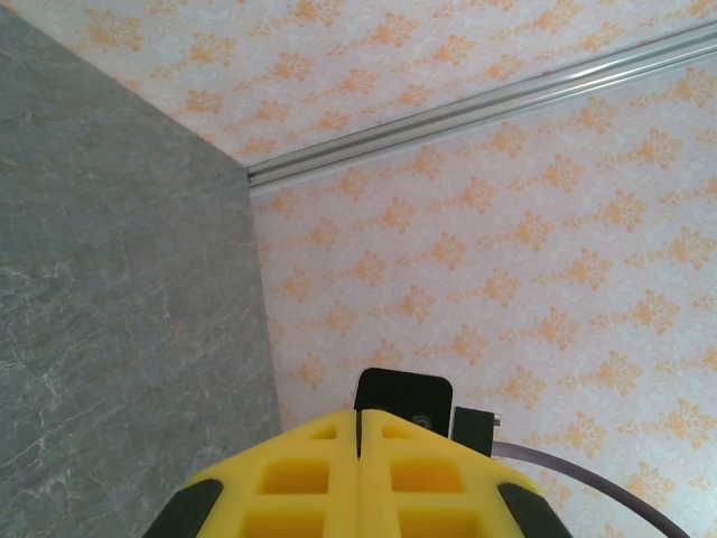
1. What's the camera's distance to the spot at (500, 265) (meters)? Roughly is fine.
0.64 m
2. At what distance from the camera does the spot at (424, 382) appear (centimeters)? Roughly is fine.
19 cm
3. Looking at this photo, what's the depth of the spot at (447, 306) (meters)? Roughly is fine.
0.65 m
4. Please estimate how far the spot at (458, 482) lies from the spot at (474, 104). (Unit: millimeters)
667 mm
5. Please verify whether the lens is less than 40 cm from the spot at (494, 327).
Nope
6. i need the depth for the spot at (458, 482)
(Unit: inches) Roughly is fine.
3 in
